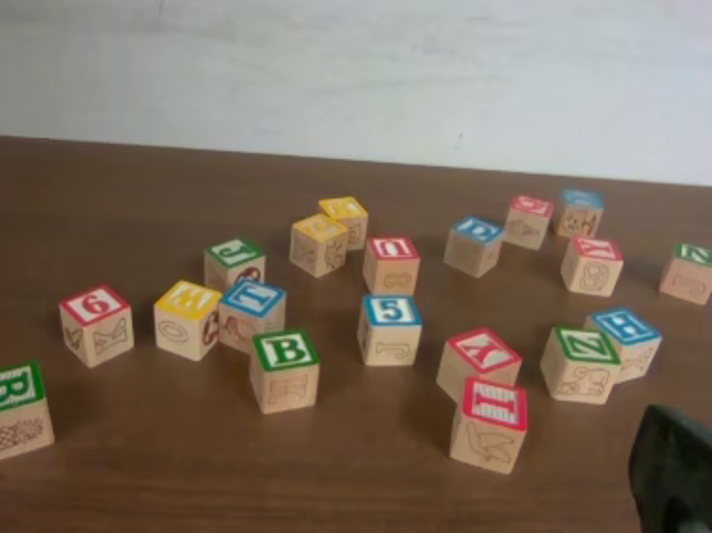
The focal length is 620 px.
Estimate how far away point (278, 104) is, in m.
0.604
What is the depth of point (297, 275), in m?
0.441
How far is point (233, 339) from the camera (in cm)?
36.6
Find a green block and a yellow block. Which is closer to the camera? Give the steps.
Green block: pixel (12, 386), depth ~ 29.1 cm
Yellow block: pixel (191, 301), depth ~ 35.6 cm
Comparison: 29.1 < 35.6
Answer: green block
